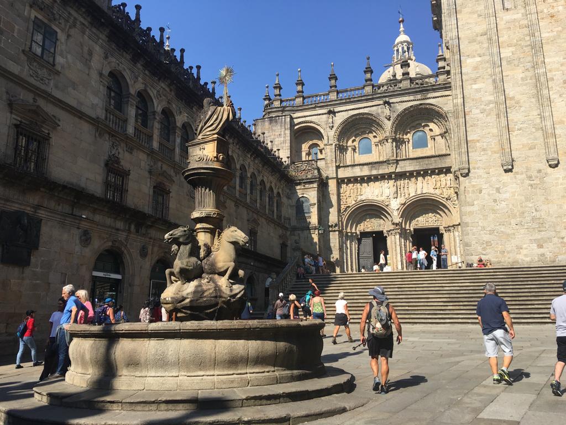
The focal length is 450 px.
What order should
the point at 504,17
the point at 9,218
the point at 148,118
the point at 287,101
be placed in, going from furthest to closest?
1. the point at 287,101
2. the point at 504,17
3. the point at 148,118
4. the point at 9,218

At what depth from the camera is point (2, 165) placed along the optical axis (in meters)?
12.9

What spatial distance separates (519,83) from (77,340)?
29.1 m

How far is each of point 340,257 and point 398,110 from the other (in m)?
13.0

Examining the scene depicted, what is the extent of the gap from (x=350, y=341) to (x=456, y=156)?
715 inches

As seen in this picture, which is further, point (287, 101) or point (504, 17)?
point (287, 101)

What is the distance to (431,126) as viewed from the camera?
3694 cm

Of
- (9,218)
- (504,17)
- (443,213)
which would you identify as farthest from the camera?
(443,213)

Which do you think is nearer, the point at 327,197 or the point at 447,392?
the point at 447,392

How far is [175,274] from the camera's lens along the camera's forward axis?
8094 mm

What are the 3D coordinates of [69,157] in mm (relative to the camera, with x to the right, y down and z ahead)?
(-7677, -1976, 16156)

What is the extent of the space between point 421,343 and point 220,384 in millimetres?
9106

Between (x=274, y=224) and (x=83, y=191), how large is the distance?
20.0 meters

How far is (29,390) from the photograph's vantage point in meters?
7.44

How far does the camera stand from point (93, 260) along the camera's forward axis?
16359 millimetres

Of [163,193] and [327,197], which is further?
[327,197]

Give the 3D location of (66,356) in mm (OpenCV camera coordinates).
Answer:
(-4182, 2782, 8688)

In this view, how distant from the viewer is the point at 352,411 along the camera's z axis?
5824 millimetres

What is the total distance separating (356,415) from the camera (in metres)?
5.64

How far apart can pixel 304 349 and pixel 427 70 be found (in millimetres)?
68191

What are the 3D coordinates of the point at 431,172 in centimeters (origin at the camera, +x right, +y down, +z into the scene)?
(1169, -311, 3541)

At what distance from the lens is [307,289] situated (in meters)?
24.6

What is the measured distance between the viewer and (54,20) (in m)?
16.1
